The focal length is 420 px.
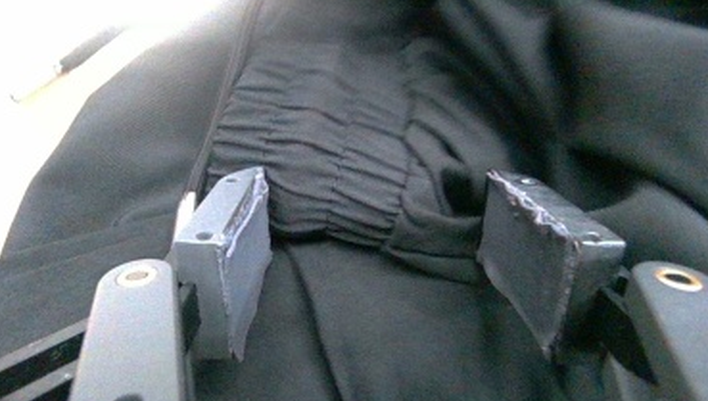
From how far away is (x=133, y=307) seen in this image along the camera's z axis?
0.193 feet

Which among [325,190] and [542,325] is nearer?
[542,325]

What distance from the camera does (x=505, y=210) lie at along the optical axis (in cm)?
9.8

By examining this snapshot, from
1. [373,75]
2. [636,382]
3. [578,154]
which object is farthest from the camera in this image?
[373,75]

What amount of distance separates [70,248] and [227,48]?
0.092 meters

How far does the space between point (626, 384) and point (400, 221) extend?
66 millimetres

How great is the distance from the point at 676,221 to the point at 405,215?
0.061 metres

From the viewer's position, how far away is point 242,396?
0.099m

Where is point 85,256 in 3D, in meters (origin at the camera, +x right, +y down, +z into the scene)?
(-0.077, 0.016, 0.115)

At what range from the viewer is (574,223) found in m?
0.079

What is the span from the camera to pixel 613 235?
75 mm

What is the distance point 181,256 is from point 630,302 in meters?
0.074

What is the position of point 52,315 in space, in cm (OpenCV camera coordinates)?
(-7.6, 2.9, 10.1)

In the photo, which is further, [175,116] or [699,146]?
[175,116]

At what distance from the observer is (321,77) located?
14.2 centimetres

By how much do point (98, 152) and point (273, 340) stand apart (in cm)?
8.3

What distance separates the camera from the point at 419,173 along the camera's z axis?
0.126 metres

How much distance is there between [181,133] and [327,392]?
97 mm

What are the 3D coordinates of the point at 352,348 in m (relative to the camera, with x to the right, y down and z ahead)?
(-0.001, 0.039, 0.110)

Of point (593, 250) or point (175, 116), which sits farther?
point (175, 116)

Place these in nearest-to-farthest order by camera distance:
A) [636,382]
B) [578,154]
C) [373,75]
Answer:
[636,382]
[578,154]
[373,75]

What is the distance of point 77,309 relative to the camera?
0.104 m

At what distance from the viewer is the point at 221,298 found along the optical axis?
0.243 ft
